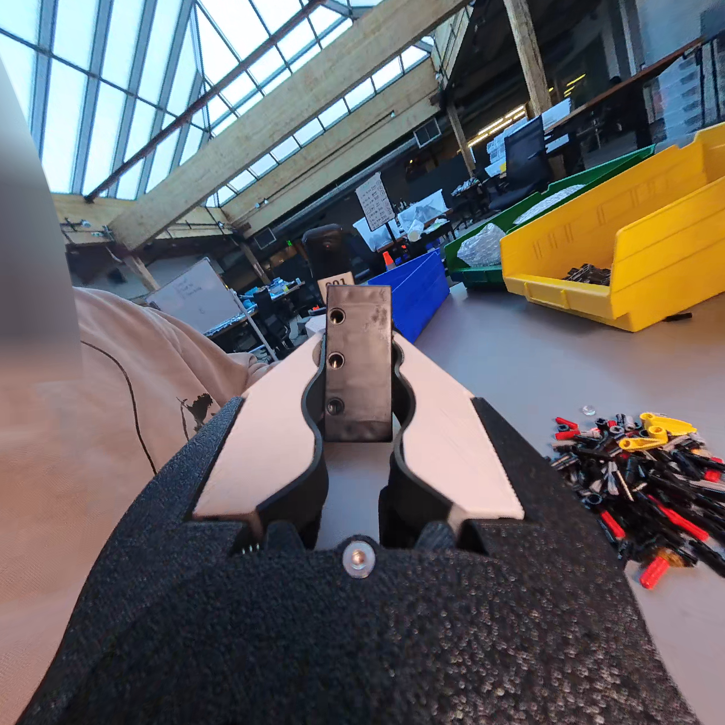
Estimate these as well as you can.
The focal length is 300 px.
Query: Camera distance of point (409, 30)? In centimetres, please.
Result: 412.4 centimetres.
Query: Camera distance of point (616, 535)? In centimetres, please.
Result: 15.8 centimetres.
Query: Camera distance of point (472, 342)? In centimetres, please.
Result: 43.7 centimetres.
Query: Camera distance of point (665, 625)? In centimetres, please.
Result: 12.6 centimetres.
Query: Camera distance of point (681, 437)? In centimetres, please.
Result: 18.3 centimetres.
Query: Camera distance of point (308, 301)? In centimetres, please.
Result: 497.3 centimetres.
